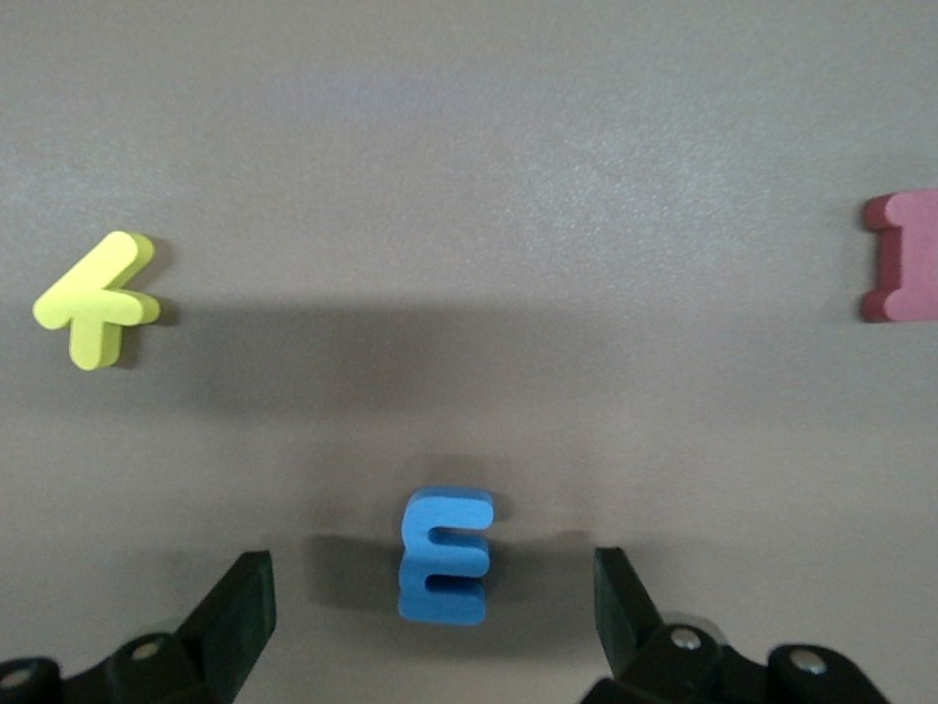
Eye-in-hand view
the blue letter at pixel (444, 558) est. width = 2 centimetres
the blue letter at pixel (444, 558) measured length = 4 centimetres
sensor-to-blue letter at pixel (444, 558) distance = 15 centimetres
